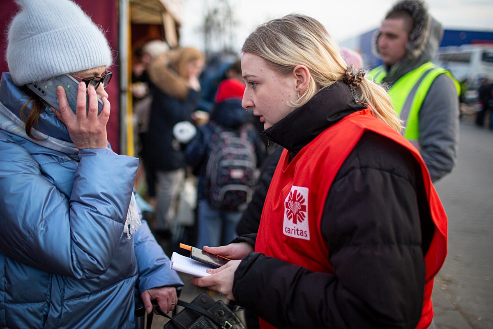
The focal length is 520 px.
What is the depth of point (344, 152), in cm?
101.8
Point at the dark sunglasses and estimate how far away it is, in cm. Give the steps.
Pixel: (96, 80)
Edges: (75, 79), (111, 79)
Span in the image = 111 - 75 = 36 px
Actual span ≈ 8.7 cm
Distance = focal length · actual span / span in the image = 520 · 8.7 / 36 = 125.7 cm
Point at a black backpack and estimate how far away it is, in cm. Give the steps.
Pixel: (231, 169)
Edges: (229, 209), (231, 130)
Span in the image = √((231 - 229)² + (209 - 130)²) = 79 px
Actual span ≈ 36.1 cm
Distance = focal length · actual span / span in the image = 520 · 36.1 / 79 = 237.6 cm
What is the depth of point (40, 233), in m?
1.111
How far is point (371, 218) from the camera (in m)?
0.975
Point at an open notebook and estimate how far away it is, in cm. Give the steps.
Pixel: (188, 265)
Edges: (170, 260), (210, 274)
Span in the image = √((210 - 170)² + (274 - 260)²) = 42 px
Actual span ≈ 9.5 cm
Distance = focal length · actual span / span in the image = 520 · 9.5 / 42 = 117.6 cm
